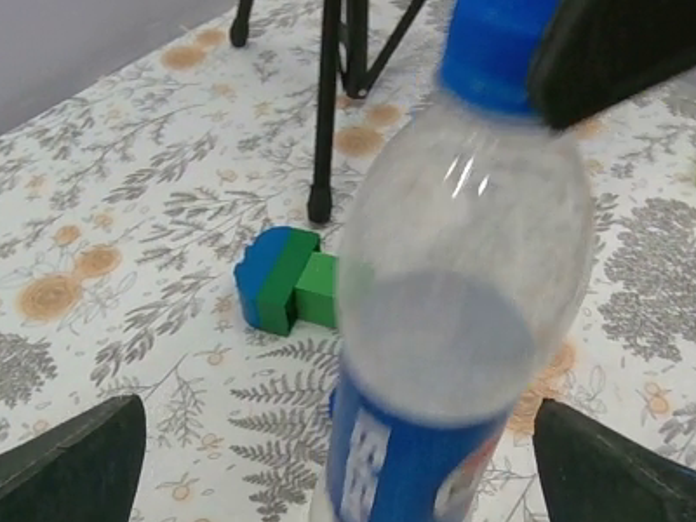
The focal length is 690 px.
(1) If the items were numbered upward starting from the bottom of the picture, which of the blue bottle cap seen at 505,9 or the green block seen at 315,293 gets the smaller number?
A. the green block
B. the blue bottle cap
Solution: A.
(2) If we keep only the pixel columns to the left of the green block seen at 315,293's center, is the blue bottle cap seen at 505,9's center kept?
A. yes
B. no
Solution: B.
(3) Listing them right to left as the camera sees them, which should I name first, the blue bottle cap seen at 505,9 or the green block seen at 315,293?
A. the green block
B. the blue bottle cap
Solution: B.
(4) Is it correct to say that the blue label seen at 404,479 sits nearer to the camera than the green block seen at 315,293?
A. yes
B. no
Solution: A.
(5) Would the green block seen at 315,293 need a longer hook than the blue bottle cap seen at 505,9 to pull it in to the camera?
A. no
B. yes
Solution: B.
